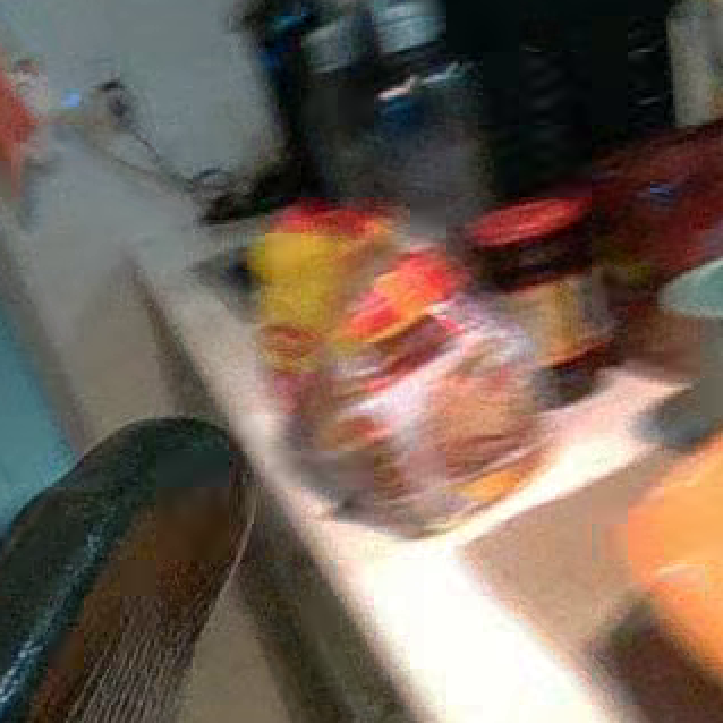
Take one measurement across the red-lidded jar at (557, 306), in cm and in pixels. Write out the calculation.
Actual span ≈ 11.2 cm
Edge pixels: (523, 201), (586, 393)
Span in pixels = √((586 − 523)² + (393 − 201)²) = 202 px
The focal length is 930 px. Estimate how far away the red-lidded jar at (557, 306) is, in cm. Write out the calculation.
Depth = focal length × actual span ÷ span in pixels = 930 × 11.2 ÷ 202 = 51.6 cm
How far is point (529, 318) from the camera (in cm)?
49.9
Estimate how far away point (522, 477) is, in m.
0.44
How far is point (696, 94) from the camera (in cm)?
67.3
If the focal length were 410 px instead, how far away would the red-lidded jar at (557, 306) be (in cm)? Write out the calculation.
Depth = focal length × actual span ÷ span in pixels = 410 × 11.2 ÷ 202 = 22.7 cm
